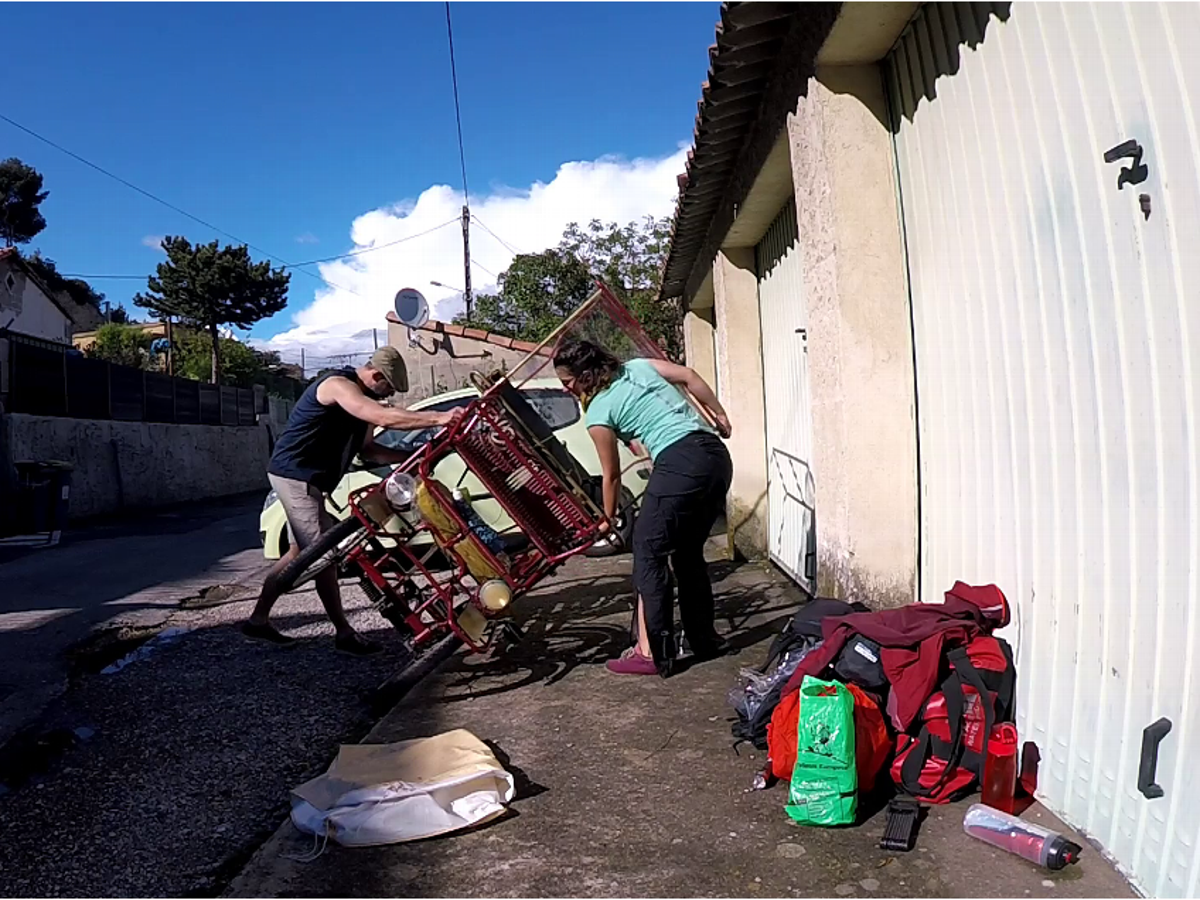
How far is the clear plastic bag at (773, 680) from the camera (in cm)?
344.8
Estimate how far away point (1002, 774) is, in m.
2.719
